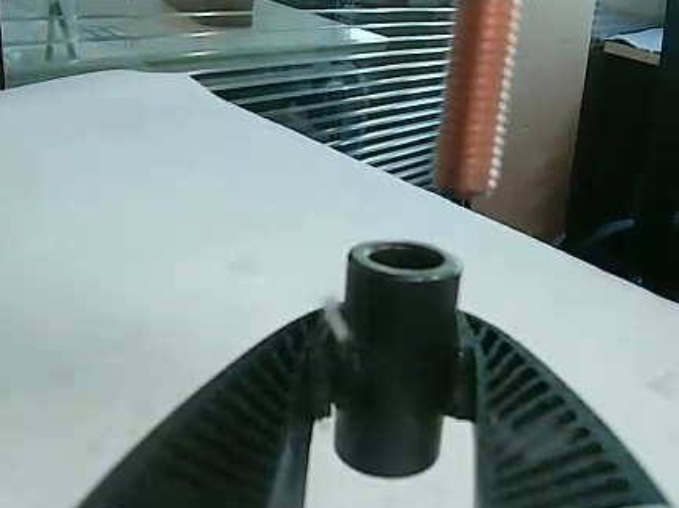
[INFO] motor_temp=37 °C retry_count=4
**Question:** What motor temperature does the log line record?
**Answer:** The log line records a motor temperature of 37 °C.

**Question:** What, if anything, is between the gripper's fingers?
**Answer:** The gripper is holding a dark, hollow cylinder between its two ribbed fingers.

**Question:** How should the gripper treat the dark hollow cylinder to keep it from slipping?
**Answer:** Keep a firm, even grip on both sides and move it slowly so it stays upright.

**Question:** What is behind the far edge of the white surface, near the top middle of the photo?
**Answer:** Blinds with horizontal slats

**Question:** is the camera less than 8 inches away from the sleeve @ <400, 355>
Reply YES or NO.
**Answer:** YES

